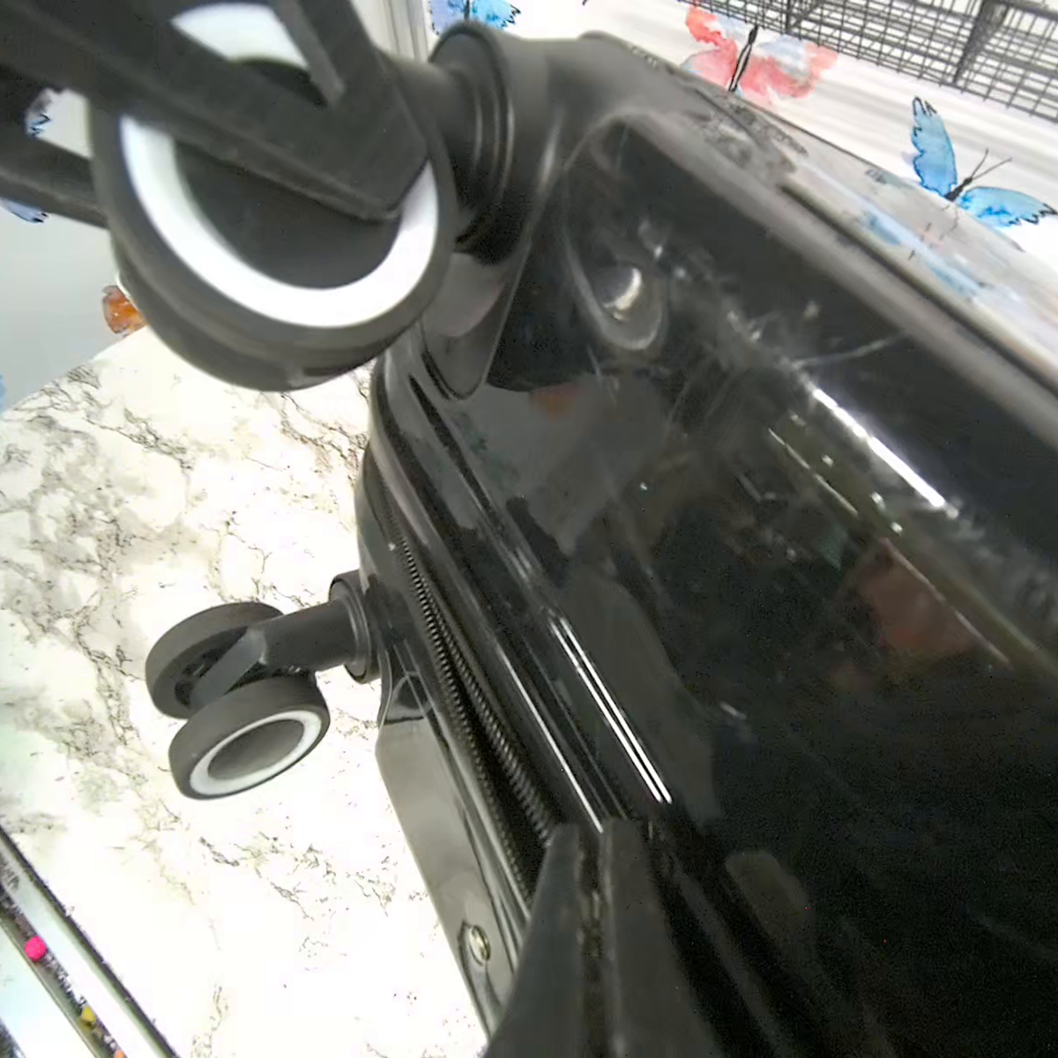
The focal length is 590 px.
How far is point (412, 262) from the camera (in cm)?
9.4
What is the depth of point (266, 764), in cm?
21.5
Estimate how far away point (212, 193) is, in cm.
8.3
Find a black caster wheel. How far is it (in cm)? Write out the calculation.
Location: (249, 733)
Endpoints: (226, 693), (268, 779)
Size in pixels = sqrt((268 - 226)**2 + (779 - 693)**2) = 96 px
Physical size ~ 3.5 cm
Depth = focal length * physical size / size in pixels = 590 * 3.5 / 96 = 21.5 cm
